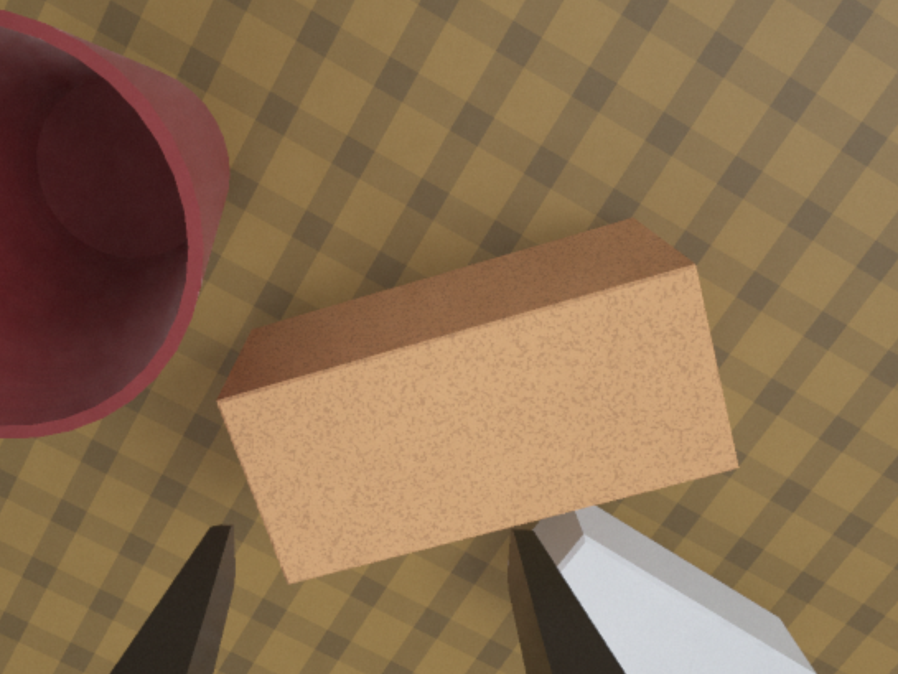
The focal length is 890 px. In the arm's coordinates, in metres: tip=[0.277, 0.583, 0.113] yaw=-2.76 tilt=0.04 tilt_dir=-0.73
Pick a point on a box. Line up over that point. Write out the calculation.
Box: pixel (478, 401)
Going straight down, the gripper lands at: (387, 240)
Gap right in the image ≈ 0.024 m
Gap up in the image ≈ -0.028 m
Image right, in the arm's axes = (cos(yaw), sin(yaw)) = (cos(-2.76), sin(-2.76)) = (-0.928, -0.372)
Image up, in the arm's axes = (-sin(yaw), cos(yaw)) = (0.372, -0.928)
Move = gap right * image right + gap up * image up = 0.024 * (-0.928, -0.372) + (-0.028) * (0.372, -0.928) = (-0.033, 0.017) m
New position = tip + move = (0.277, 0.583) + (-0.033, 0.017) = (0.244, 0.600) m
Distance to move = sqrt((-0.033)^2 + 0.017^2) = 0.037 m
Lined up before moving (within 0.02 m)? 0.037 >= 0.02, so no
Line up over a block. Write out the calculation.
Block: pixel (674, 618)
Going straight down, the gripper lands at: (387, 240)
Gap right in the image ≈ 0.092 m
Gap up in the image ≈ -0.112 m
Image right, in the arm's axes = (cos(yaw), sin(yaw)) = (cos(-2.76), sin(-2.76)) = (-0.928, -0.372)
Image up, in the arm's axes = (-sin(yaw), cos(yaw)) = (0.372, -0.928)
Move = gap right * image right + gap up * image up = 0.092 * (-0.928, -0.372) + (-0.112) * (0.372, -0.928) = (-0.127, 0.070) m
New position = tip + move = (0.277, 0.583) + (-0.127, 0.070) = (0.150, 0.653) m
Distance to move = sqrt((-0.127)^2 + 0.070^2) = 0.145 m
Lined up before moving (within 0.02 m)? 0.145 >= 0.02, so no
